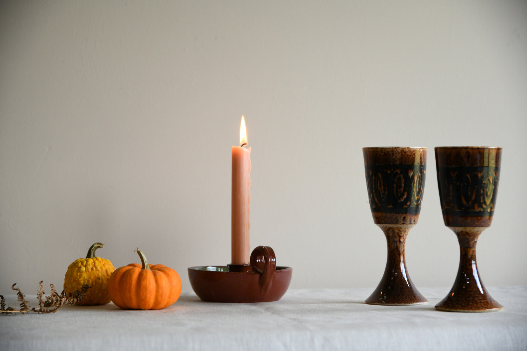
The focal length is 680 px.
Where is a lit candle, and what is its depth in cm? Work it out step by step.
Pixel: (240, 200)
Edge pixels: (239, 263), (242, 116)
Apparent size = sqrt((242 - 239)^2 + (263 - 116)^2) = 147 px
Real size: about 17.4 cm
Depth = focal length * real size / apparent size = 680 * 17.4 / 147 = 80.5 cm
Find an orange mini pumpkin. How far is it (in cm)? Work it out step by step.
Pixel: (144, 285)
Edge pixels: (107, 286), (180, 285)
Apparent size = sqrt((180 - 107)^2 + (286 - 285)^2) = 73 px
Real size: about 7.9 cm
Depth = focal length * real size / apparent size = 680 * 7.9 / 73 = 73.6 cm
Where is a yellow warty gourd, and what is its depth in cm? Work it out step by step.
Pixel: (90, 277)
Edge pixels: (89, 305), (91, 245)
Apparent size = sqrt((91 - 89)^2 + (305 - 245)^2) = 60 px
Real size: about 6.8 cm
Depth = focal length * real size / apparent size = 680 * 6.8 / 60 = 77.1 cm
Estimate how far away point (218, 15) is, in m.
0.952
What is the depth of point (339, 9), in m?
0.980
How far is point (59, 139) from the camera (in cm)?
91.2
